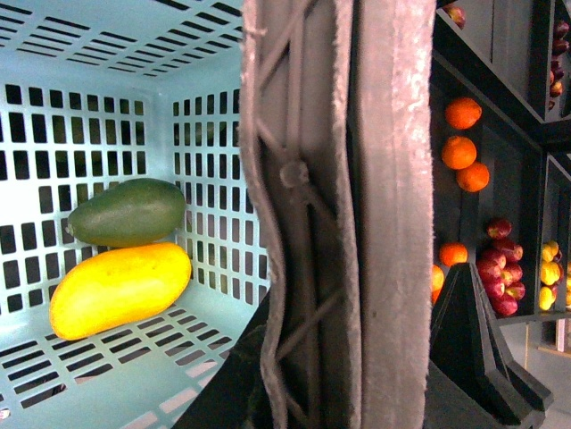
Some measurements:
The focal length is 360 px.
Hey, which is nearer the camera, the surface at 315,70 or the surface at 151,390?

surface at 315,70

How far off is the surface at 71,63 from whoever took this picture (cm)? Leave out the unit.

25.7

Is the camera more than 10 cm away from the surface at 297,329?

No.

